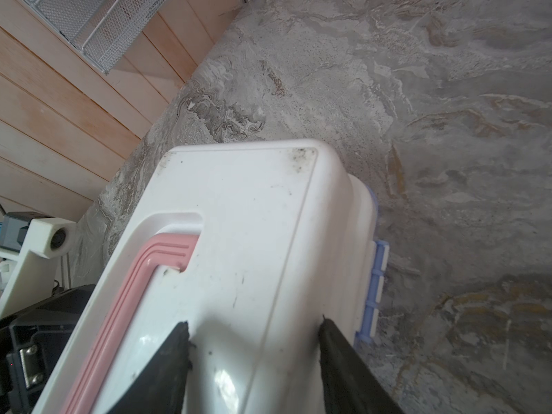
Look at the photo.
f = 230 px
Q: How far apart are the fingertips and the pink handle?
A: Distance from the claw tips to the pink handle is estimated at 6.2 centimeters.
